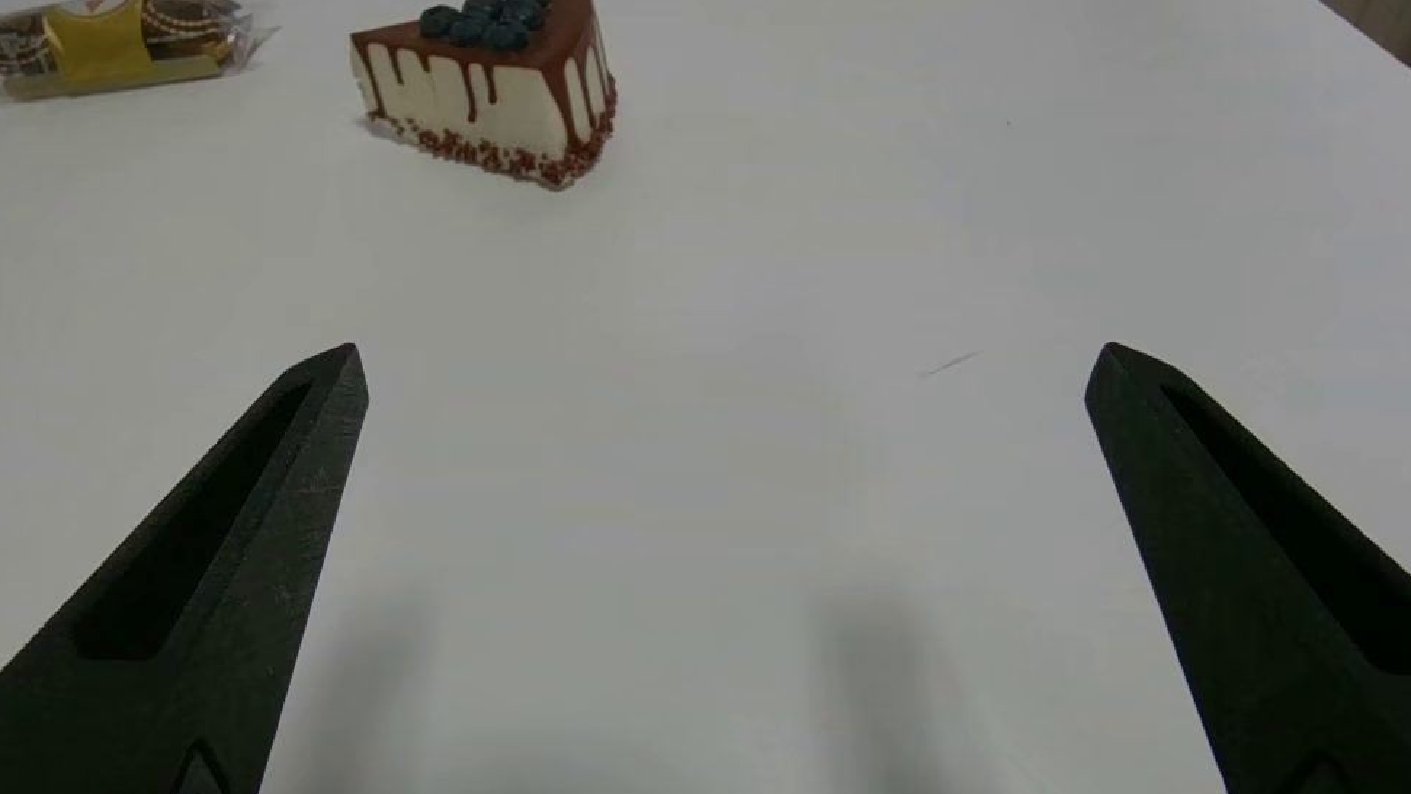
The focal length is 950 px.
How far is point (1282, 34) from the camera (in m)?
0.374
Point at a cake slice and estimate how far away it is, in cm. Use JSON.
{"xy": [483, 79], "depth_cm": 32.0}
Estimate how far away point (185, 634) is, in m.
0.080
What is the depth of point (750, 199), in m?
0.322
